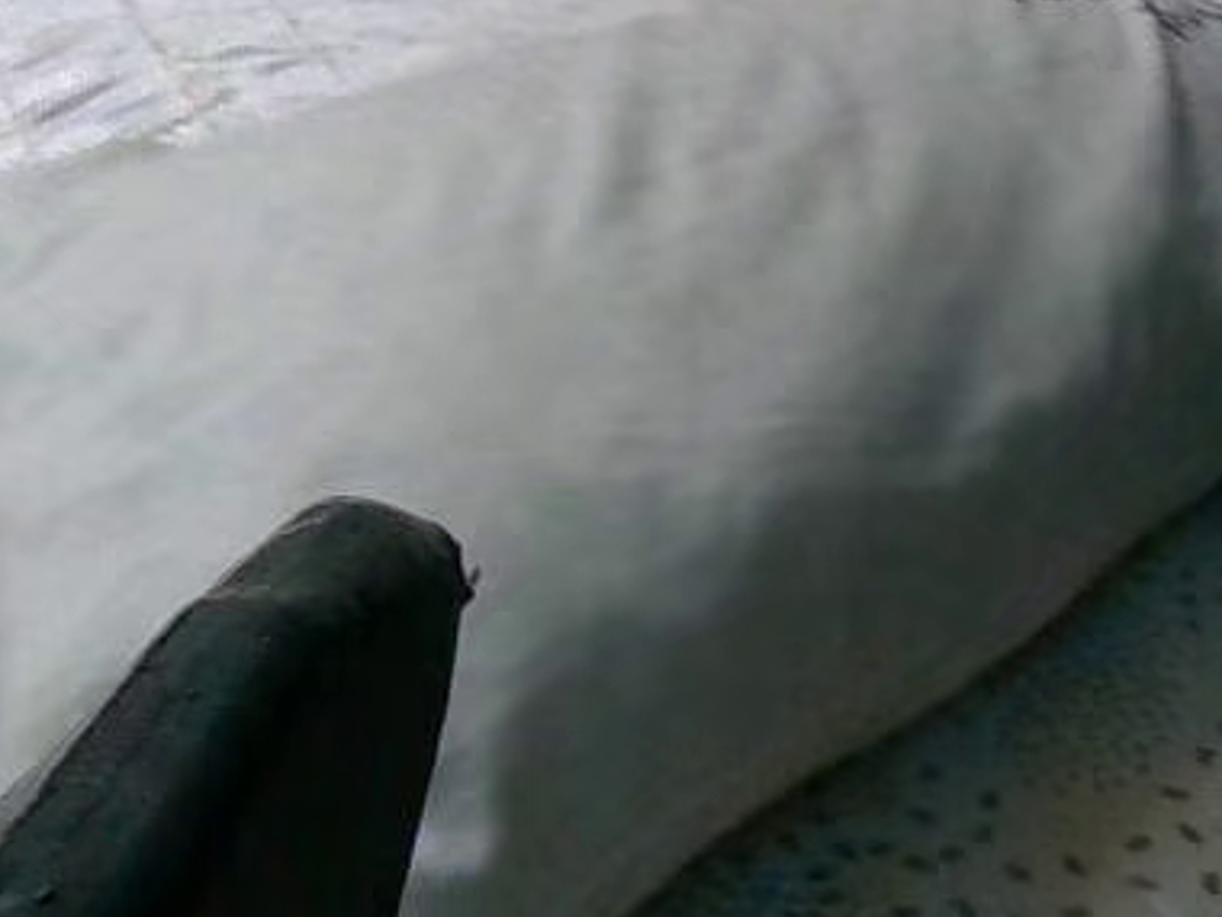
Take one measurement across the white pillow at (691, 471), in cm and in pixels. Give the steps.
Physical size ≈ 23.4 cm
Opposite edges: (415, 80), (877, 734)
Size in pixels = √((877 − 415)² + (734 − 80)²) = 801 px
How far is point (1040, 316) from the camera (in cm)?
36.2
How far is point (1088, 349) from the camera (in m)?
0.37
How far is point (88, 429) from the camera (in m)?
0.29
